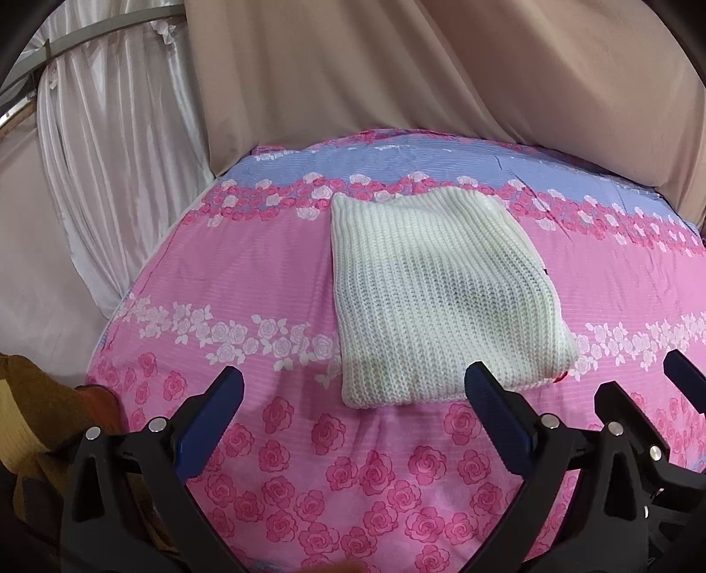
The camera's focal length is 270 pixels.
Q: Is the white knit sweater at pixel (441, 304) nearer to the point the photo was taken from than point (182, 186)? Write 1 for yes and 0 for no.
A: 1
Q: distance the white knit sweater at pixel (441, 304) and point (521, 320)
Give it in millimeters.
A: The distance is about 70mm.
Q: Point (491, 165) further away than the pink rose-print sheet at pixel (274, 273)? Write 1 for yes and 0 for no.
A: 1
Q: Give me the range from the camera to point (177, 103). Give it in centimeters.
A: Around 38.6cm.
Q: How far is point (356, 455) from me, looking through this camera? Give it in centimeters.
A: It's 19.9cm away.
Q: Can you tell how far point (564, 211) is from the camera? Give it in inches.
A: The depth is 14.3in.
